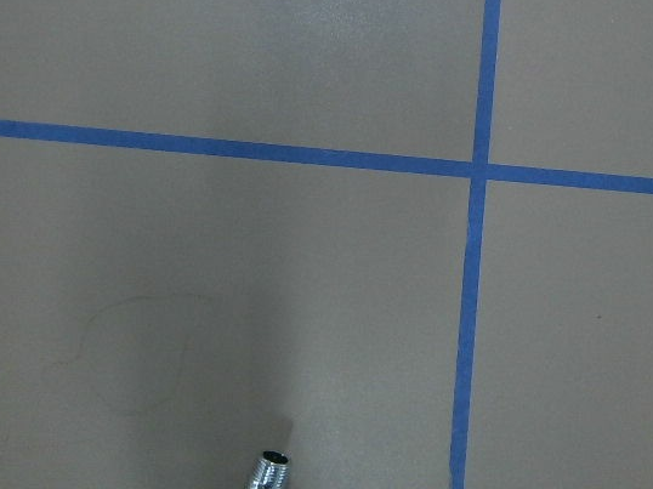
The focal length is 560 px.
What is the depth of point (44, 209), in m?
0.34
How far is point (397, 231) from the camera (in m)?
0.34
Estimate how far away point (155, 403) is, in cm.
33.3
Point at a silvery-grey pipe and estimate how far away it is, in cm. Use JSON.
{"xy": [272, 467], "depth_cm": 29.9}
